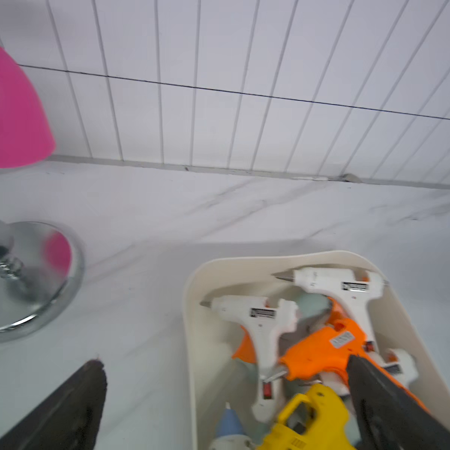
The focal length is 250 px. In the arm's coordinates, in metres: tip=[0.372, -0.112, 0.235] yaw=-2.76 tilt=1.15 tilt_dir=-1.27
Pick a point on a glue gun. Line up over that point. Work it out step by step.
Glue gun: pixel (265, 322)
Spot straight below the gripper: (181, 415)
Error right in the image: about 0.076 m
Error up in the image: about 0.070 m
Image right, in the arm's axes = (cos(yaw), sin(yaw)) = (cos(-2.76), sin(-2.76)) = (-0.928, -0.372)
Image up, in the arm's axes = (-sin(yaw), cos(yaw)) = (0.372, -0.928)
Move = error right * image right + error up * image up = 0.076 * (-0.928, -0.372) + 0.070 * (0.372, -0.928) = (-0.044, -0.093) m
New position = tip + move = (0.372, -0.112) + (-0.044, -0.093) = (0.328, -0.205) m
Length of the move = sqrt((-0.044)^2 + (-0.093)^2) = 0.103 m
Already lined up (within 0.02 m)? 0.103 >= 0.02, so no
